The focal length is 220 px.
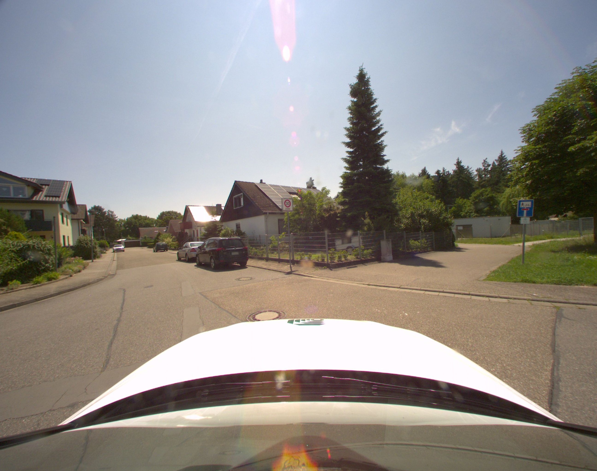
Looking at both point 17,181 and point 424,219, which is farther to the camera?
point 17,181

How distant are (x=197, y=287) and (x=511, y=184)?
1958cm

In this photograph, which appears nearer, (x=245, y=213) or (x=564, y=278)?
(x=564, y=278)

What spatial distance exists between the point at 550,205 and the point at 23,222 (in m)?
39.2

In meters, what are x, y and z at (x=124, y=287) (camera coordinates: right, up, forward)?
(-6.48, -1.90, 8.10)

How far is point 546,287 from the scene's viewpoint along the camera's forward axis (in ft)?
17.4

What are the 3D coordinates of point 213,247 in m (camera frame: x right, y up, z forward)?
(-4.56, -0.68, 11.44)

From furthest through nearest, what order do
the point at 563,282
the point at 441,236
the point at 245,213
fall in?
the point at 245,213 > the point at 441,236 > the point at 563,282

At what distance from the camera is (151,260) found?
1994 centimetres

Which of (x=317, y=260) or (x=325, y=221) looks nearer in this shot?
(x=317, y=260)

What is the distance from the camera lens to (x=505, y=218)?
42.7 m

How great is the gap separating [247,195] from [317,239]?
8011 millimetres

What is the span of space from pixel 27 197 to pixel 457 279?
3868 centimetres

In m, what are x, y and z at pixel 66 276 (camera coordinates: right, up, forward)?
(-11.59, -2.04, 10.95)

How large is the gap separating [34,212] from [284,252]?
2885 cm

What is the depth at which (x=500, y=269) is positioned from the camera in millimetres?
7768

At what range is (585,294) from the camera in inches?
180

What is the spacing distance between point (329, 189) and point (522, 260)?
1293 centimetres

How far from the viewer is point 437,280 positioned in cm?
669

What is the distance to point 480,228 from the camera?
4185 cm

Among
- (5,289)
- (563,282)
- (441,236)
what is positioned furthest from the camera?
(441,236)

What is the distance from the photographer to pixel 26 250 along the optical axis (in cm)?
961

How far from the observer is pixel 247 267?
11.9 metres
